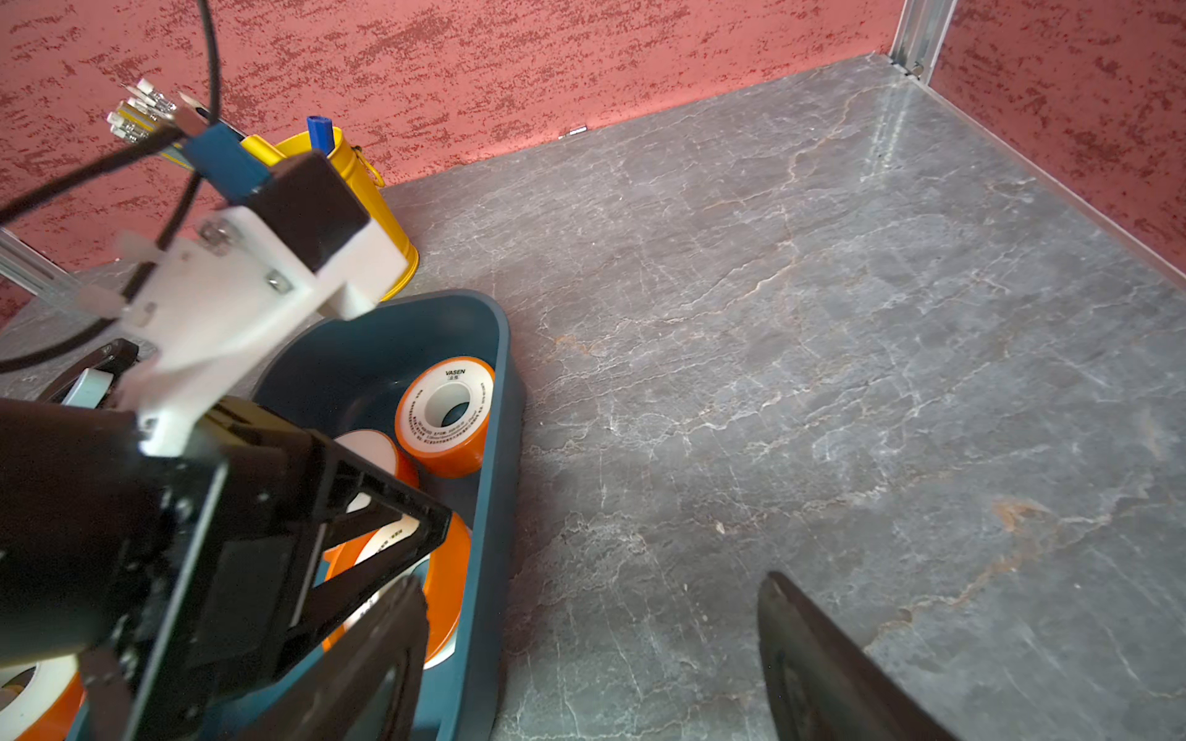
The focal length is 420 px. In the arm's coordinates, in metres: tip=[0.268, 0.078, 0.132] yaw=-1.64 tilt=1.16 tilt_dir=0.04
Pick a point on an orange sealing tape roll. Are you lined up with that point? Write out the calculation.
Orange sealing tape roll: pixel (446, 443)
Spot straight below the gripper: (653, 664)
Offset right in the picture ≈ -0.108 m
Offset up in the picture ≈ 0.099 m
Picture right, in the arm's axes = (cos(yaw), sin(yaw)) = (cos(-1.64), sin(-1.64)) = (-0.069, -0.998)
Picture up, in the arm's axes = (-sin(yaw), cos(yaw)) = (0.998, -0.069)
Move = offset right * picture right + offset up * picture up = -0.108 * (-0.069, -0.998) + 0.099 * (0.998, -0.069) = (0.106, 0.101) m
Target = tip + move = (0.268, 0.078) + (0.106, 0.101) = (0.374, 0.179) m
Length of the move = sqrt(0.106^2 + 0.101^2) = 0.146 m
Lined up (within 0.02 m)? 0.146 >= 0.02, so no
